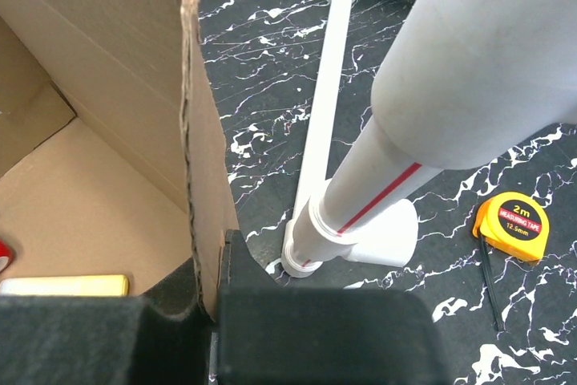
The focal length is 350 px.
Input: To line up with the yellow tape measure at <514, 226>, does the gripper go right or left?
Output: Right.
Input: The box at <91, 172> to the left of the fingertips? Write 1 for yes and 0 for no.
Output: 1
